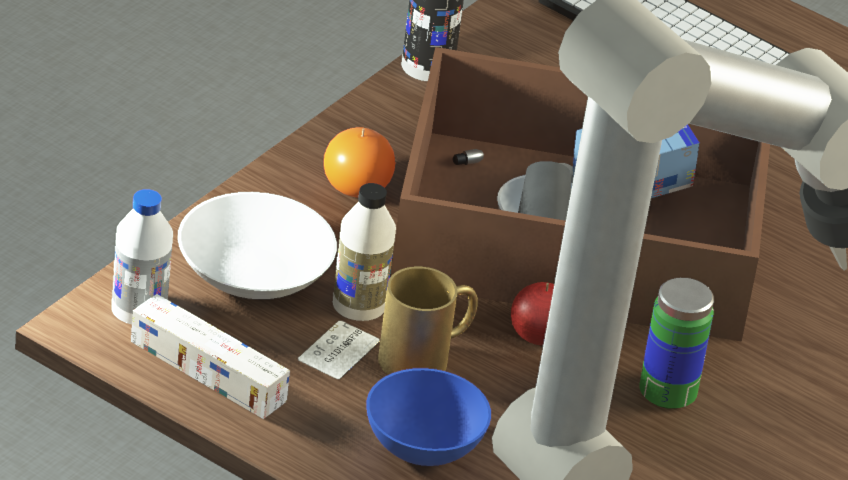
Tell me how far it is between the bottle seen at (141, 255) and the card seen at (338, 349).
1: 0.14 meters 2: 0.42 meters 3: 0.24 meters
3
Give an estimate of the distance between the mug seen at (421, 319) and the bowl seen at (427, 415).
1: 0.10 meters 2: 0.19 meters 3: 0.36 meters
1
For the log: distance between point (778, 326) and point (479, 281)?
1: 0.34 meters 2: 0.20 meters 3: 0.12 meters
1
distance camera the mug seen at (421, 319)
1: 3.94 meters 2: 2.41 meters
1
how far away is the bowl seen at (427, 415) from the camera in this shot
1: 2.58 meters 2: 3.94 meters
2
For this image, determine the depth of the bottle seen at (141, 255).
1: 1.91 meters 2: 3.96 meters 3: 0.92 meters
2
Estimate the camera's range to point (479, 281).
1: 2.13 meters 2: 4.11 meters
2
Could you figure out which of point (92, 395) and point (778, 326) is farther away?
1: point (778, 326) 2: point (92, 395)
2
